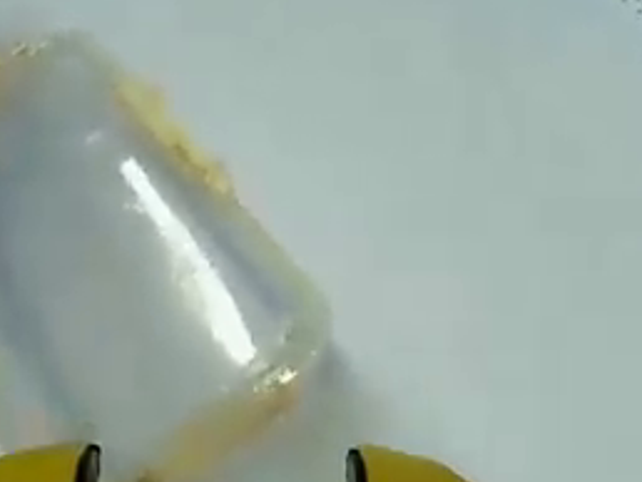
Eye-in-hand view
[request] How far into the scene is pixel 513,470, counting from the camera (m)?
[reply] 0.198
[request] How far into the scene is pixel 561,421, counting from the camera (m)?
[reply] 0.204
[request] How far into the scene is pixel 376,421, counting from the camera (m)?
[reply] 0.206
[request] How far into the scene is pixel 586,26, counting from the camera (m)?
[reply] 0.276
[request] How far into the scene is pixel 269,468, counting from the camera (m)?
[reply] 0.199
